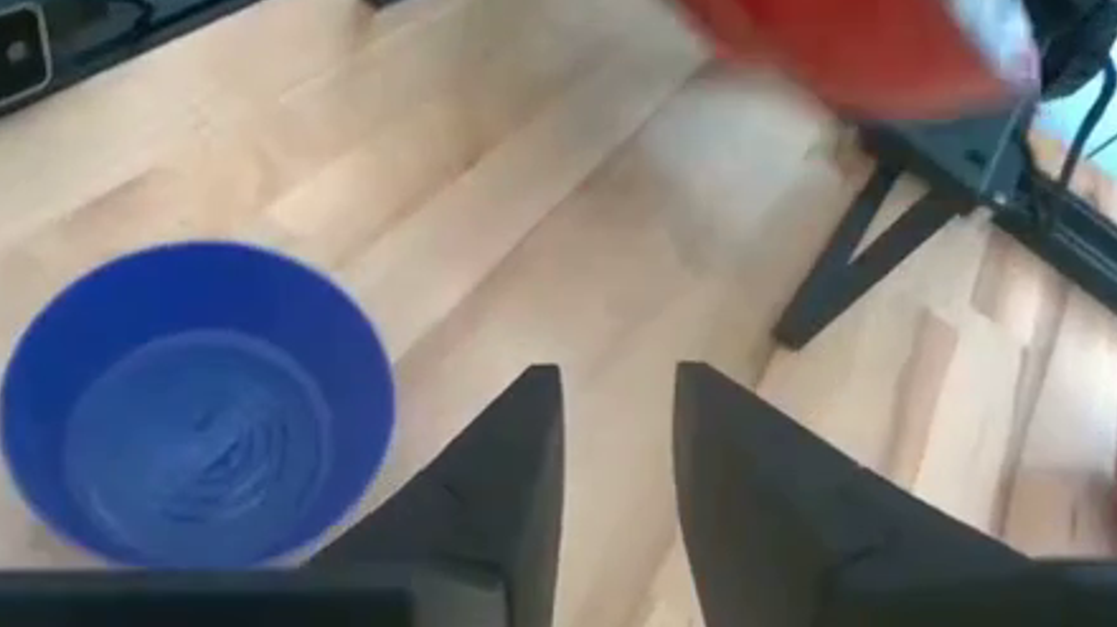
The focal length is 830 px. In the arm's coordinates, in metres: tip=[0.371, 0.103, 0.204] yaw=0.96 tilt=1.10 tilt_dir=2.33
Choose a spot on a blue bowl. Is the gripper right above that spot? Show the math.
Blue bowl: pixel (201, 387)
Spot straight below the gripper: below the picture
Error right in the picture ≈ -0.067 m
Error up in the picture ≈ 0.107 m
Picture right, in the arm's axes = (cos(yaw), sin(yaw)) = (cos(0.96), sin(0.96)) = (0.574, 0.819)
Picture up, in the arm's axes = (-sin(yaw), cos(yaw)) = (-0.819, 0.574)
Move = error right · picture right + error up · picture up = -0.067 · (0.574, 0.819) + 0.107 · (-0.819, 0.574) = (-0.126, 0.007) m
Target = tip + move = (0.371, 0.103) + (-0.126, 0.007) = (0.245, 0.110) m
Length of the move = √((-0.126)² + 0.007²) = 0.126 m
Lined up (within 0.02 m)? 0.126 ≥ 0.02, so no
